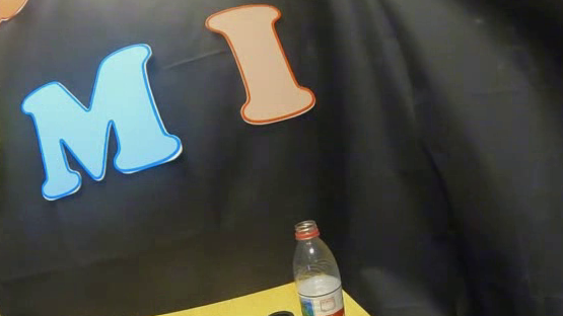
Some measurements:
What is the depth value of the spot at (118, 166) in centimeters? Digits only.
60.5
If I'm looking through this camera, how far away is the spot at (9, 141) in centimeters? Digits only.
57.8
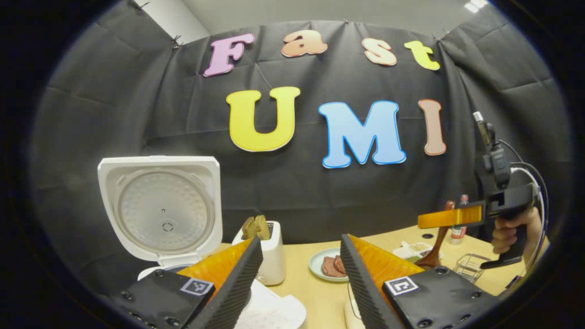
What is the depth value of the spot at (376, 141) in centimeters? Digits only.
72.4
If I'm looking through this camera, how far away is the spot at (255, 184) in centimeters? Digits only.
77.5
